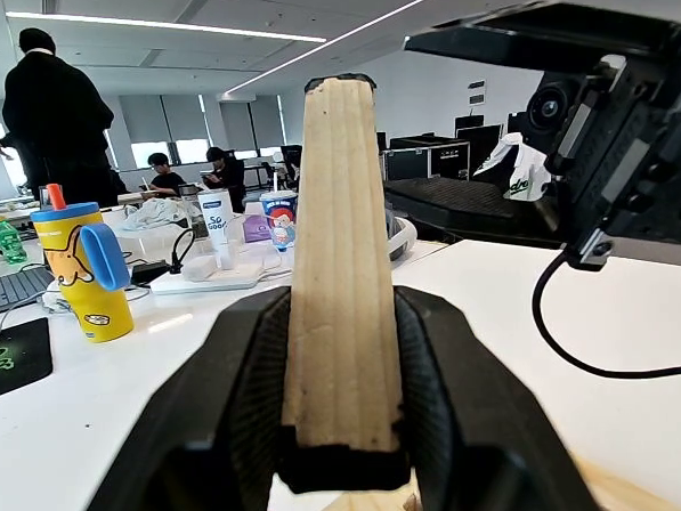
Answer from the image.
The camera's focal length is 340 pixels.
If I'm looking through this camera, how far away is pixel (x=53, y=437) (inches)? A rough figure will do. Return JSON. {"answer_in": 13}
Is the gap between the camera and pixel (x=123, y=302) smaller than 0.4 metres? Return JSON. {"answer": false}
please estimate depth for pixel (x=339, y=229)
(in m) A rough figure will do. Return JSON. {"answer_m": 0.10}
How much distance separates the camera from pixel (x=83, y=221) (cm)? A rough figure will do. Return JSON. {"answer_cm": 49}
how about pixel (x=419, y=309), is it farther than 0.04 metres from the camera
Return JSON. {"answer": true}
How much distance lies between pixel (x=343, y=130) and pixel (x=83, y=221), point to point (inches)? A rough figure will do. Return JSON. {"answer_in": 20}
